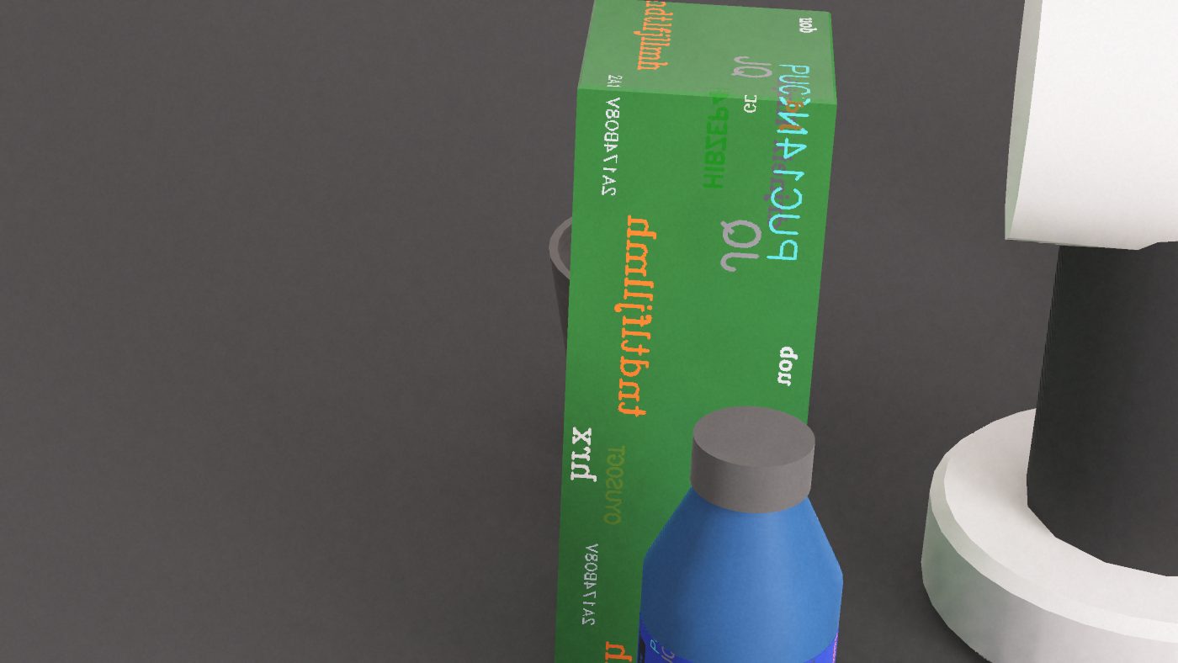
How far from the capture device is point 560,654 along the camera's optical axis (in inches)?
27.59

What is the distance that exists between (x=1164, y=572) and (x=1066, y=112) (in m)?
0.155

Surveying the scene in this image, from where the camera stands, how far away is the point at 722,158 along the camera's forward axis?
0.626 meters

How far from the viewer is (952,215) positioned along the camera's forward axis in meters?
1.026

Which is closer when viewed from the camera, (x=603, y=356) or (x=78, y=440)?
(x=603, y=356)

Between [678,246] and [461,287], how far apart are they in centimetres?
31.6

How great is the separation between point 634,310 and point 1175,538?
0.184m

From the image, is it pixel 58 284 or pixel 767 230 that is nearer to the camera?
pixel 767 230

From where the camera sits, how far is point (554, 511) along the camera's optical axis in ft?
2.622

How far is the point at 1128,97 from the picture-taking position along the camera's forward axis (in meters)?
0.638

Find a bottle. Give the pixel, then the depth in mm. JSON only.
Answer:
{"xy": [743, 552], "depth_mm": 583}

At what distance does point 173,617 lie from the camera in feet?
2.414

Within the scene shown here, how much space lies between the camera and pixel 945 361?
2.973 feet

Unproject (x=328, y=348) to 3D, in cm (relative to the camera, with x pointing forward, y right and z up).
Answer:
(89.6, -9.7, -0.6)

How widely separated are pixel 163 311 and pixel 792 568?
399 millimetres

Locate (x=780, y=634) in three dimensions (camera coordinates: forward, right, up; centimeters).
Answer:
(58.6, 4.7, -7.4)

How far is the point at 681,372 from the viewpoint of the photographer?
656mm

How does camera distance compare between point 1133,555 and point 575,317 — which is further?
point 1133,555
